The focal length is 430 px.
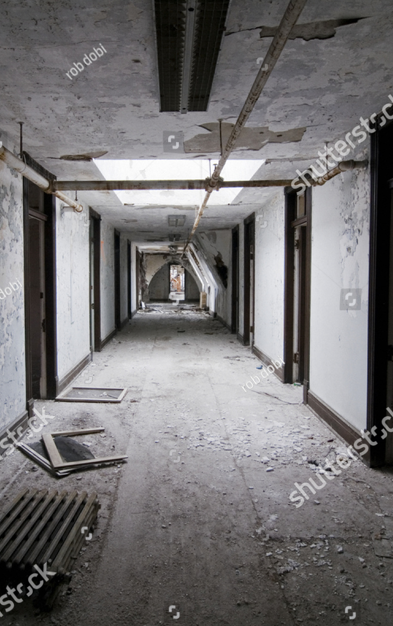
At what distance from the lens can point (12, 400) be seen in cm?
370

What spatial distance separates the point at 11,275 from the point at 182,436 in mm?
2086

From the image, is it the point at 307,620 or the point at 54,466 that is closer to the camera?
the point at 307,620

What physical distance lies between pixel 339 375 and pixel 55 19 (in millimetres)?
3432

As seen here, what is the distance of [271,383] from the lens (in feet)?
19.2

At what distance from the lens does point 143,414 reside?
14.6ft

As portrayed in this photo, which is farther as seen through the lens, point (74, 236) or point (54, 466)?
point (74, 236)

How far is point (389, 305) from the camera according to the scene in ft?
10.8

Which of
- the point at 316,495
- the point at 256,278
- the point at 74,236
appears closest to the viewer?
the point at 316,495

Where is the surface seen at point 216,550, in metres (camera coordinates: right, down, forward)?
(0.10, 1.26, 2.27)

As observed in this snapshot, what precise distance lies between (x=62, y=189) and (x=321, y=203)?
2.63m

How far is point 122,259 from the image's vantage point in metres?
12.1

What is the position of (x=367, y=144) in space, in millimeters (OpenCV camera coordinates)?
(1333, -1314, 3458)

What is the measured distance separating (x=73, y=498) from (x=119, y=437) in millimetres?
1187

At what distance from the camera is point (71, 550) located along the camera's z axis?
2143mm

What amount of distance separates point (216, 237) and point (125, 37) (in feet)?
29.7

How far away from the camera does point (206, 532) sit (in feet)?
7.98

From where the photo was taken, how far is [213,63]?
2.32 m

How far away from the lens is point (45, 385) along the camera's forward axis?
5016 millimetres

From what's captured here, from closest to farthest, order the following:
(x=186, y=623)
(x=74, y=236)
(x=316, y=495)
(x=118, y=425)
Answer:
(x=186, y=623), (x=316, y=495), (x=118, y=425), (x=74, y=236)

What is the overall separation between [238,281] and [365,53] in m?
7.64

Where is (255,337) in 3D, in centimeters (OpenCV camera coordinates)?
(109, 47, 803)

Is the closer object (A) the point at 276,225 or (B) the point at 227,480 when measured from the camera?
(B) the point at 227,480
